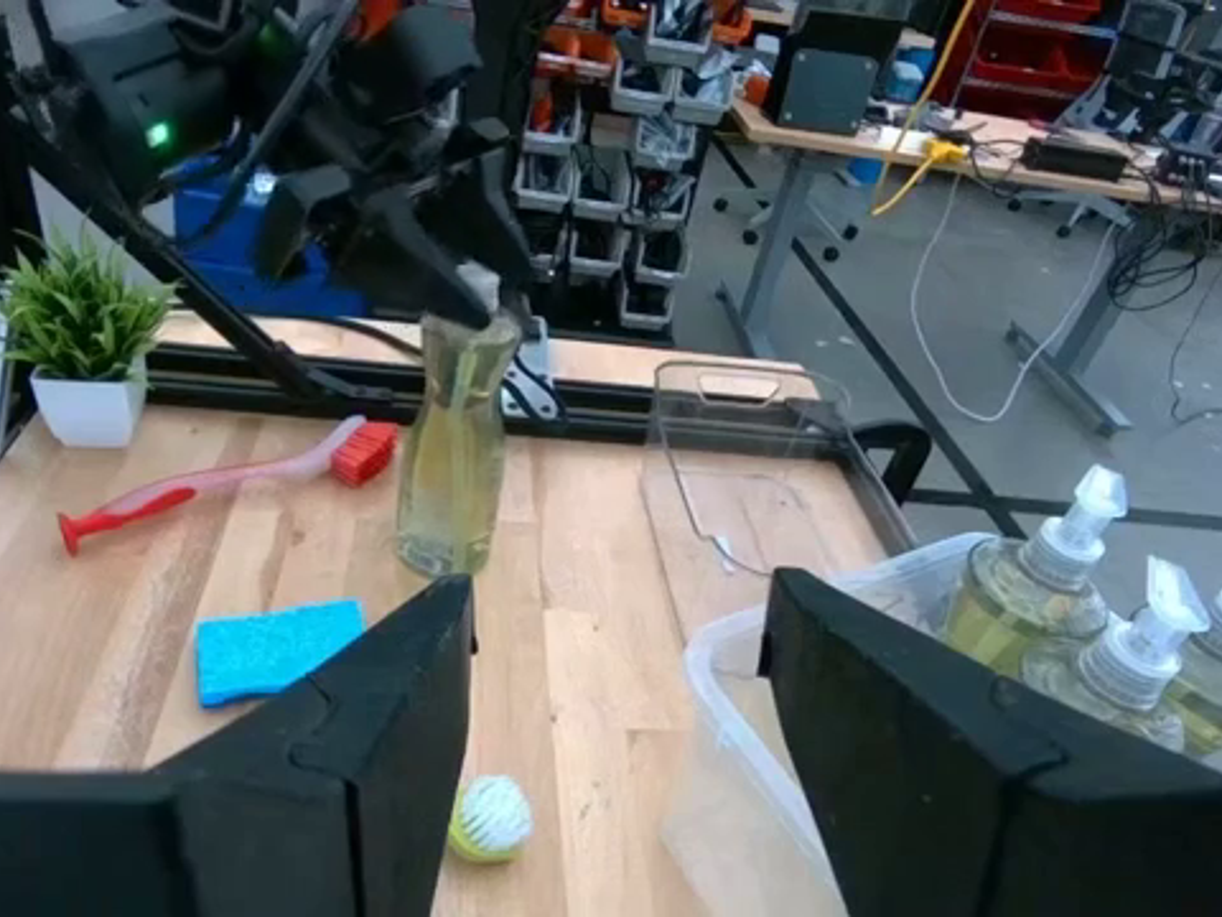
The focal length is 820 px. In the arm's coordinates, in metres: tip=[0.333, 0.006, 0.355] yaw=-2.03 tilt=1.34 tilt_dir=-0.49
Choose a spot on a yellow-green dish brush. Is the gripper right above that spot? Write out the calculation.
Yellow-green dish brush: pixel (492, 824)
Going straight down, the gripper lands: below the image
Gap right in the image ≈ 0.005 m
Gap up in the image ≈ 0.168 m
Image right, in the arm's axes = (cos(yaw), sin(yaw)) = (cos(-2.03), sin(-2.03)) = (-0.443, -0.896)
Image up, in the arm's axes = (-sin(yaw), cos(yaw)) = (0.896, -0.443)
Move = gap right × image right + gap up × image up = 0.005 × (-0.443, -0.896) + 0.168 × (0.896, -0.443) = (0.148, -0.079) m
Target = tip + move = (0.333, 0.006) + (0.148, -0.079) = (0.481, -0.073) m
Length of the move = √(0.148² + (-0.079)²) = 0.168 m
Lined up (within 0.02 m)? 0.168 ≥ 0.02, so no
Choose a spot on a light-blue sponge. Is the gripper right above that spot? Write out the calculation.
Light-blue sponge: pixel (260, 650)
Going straight down, the gripper lands: below the image
Gap right in the image ≈ -0.143 m
Gap up in the image ≈ 0.278 m
Image right, in the arm's axes = (cos(yaw), sin(yaw)) = (cos(-2.03), sin(-2.03)) = (-0.443, -0.896)
Image up, in the arm's axes = (-sin(yaw), cos(yaw)) = (0.896, -0.443)
Move = gap right × image right + gap up × image up = -0.143 × (-0.443, -0.896) + 0.278 × (0.896, -0.443) = (0.312, 0.005) m
Target = tip + move = (0.333, 0.006) + (0.312, 0.005) = (0.645, 0.011) m
Length of the move = √(0.312² + 0.005²) = 0.312 m
Lined up (within 0.02 m)? 0.312 ≥ 0.02, so no
